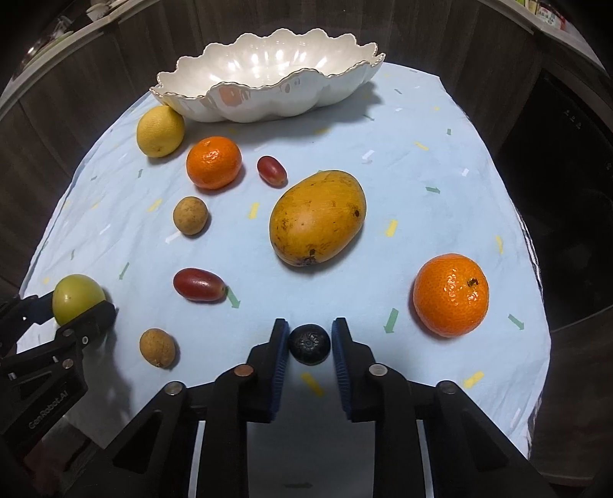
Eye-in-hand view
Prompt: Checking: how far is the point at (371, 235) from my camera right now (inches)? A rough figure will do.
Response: around 6 inches

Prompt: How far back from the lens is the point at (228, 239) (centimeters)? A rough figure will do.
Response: around 15 centimeters

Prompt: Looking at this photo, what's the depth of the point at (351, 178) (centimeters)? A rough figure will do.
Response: around 14 centimeters

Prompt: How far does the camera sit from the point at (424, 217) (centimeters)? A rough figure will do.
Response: around 16 centimeters

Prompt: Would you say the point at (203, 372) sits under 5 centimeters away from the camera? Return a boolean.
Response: false

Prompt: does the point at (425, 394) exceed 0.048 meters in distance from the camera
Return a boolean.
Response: true

